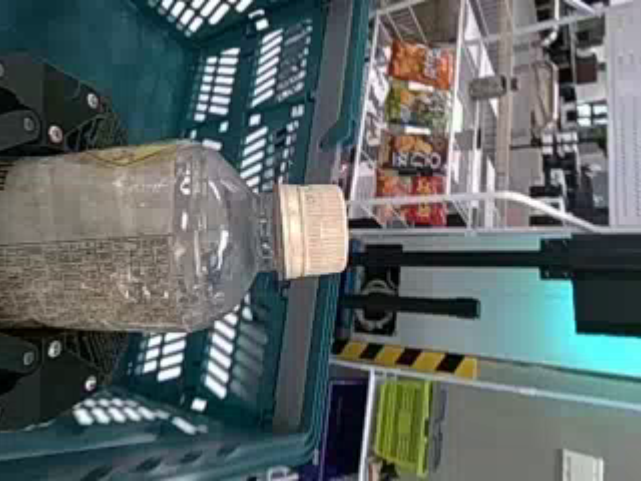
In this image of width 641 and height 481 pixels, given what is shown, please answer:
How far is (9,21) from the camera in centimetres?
36.1

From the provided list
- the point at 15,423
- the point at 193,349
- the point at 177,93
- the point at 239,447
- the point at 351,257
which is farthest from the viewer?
the point at 351,257

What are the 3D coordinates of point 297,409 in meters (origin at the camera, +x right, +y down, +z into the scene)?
(-0.019, 0.133, 0.340)

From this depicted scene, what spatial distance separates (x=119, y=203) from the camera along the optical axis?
125 mm

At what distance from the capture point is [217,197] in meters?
0.136

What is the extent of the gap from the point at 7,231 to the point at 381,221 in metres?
1.294

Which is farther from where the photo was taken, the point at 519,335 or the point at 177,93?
the point at 519,335

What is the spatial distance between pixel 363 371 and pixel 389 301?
0.498 metres

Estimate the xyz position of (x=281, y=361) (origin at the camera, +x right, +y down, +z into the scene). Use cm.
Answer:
(-3.3, 10.0, 35.9)

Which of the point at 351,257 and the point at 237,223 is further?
the point at 351,257

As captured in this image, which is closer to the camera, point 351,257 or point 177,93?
point 177,93

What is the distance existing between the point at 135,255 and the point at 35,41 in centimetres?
38.2

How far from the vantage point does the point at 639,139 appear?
47.16 inches

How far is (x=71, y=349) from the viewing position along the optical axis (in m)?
0.141

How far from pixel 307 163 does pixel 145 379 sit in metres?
0.277

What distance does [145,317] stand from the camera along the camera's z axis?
13.3 centimetres

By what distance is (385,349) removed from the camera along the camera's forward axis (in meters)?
2.183

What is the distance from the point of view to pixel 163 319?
5.26 inches

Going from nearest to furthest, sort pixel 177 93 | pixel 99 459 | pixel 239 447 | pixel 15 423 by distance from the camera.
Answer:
pixel 15 423 → pixel 99 459 → pixel 239 447 → pixel 177 93

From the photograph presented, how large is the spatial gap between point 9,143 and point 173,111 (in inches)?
16.97

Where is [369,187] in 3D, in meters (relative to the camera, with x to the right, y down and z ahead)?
(0.157, -0.174, 1.440)

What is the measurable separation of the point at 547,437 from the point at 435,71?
4.742 ft

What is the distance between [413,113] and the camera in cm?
148.4
